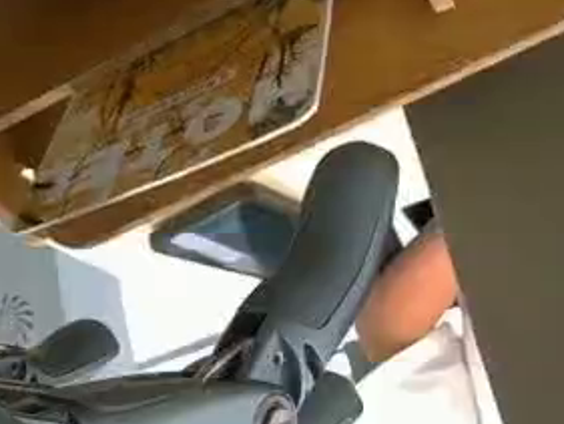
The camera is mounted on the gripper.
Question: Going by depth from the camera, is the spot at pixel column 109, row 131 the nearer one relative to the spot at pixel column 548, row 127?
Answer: yes

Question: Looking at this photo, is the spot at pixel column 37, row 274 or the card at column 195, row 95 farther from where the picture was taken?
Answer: the spot at pixel column 37, row 274

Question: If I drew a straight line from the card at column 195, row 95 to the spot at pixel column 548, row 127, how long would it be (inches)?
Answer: 6.9 inches

